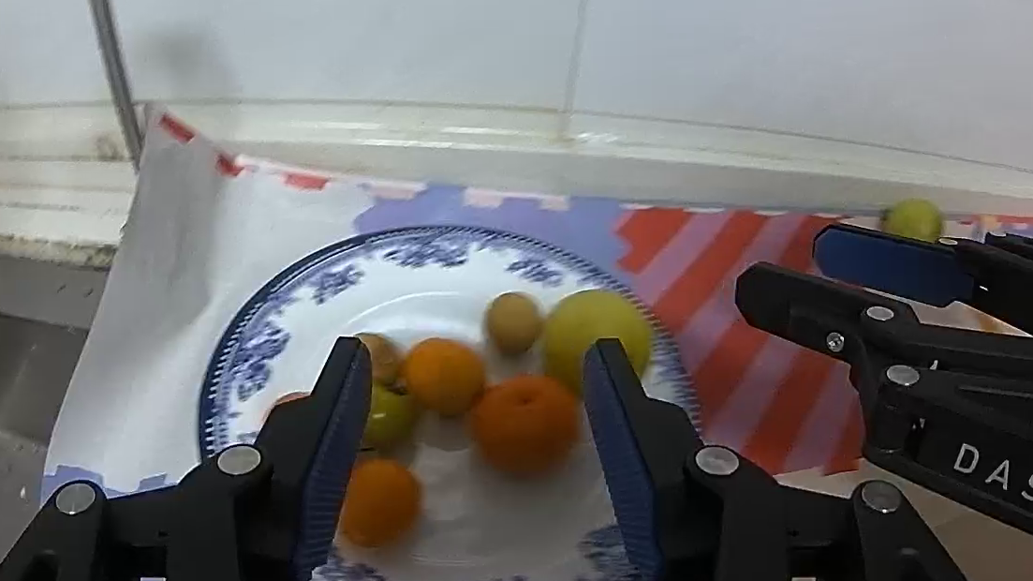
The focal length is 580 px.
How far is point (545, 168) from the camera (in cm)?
34.5
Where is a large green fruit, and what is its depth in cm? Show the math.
Position in the image: (590, 316)
Edge pixels: (542, 354), (648, 320)
Size in pixels = √((648 - 542)² + (354 - 320)²) = 111 px
Actual size ≈ 4.8 cm
Distance = focal length · actual size / size in pixels = 580 · 4.8 / 111 = 25.1 cm
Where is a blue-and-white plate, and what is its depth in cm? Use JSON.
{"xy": [502, 561], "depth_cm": 18.5}
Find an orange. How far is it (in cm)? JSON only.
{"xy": [523, 426], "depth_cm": 20.4}
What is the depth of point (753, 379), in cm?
26.4
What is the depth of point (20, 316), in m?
0.275
